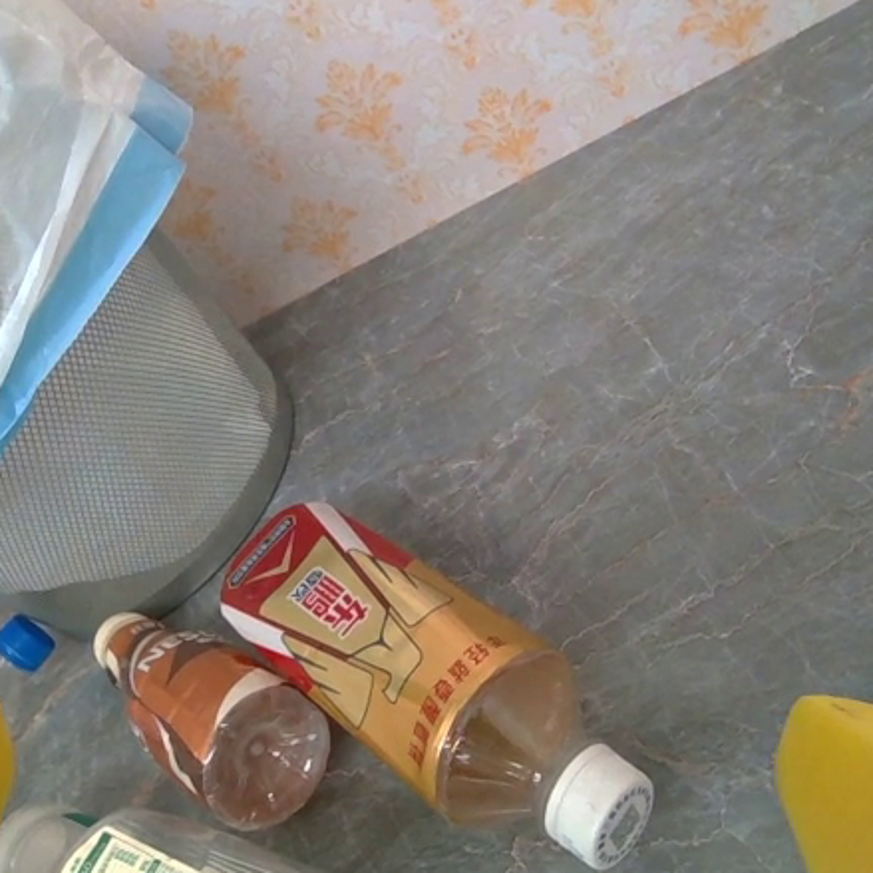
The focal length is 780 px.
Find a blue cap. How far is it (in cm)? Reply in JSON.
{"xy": [22, 643], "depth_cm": 43.4}
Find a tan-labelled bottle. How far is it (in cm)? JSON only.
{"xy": [239, 738], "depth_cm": 27.9}
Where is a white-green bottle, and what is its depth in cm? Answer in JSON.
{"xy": [134, 864], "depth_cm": 26.2}
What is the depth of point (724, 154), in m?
0.421
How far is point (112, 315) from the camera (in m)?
0.360
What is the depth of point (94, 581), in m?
0.380
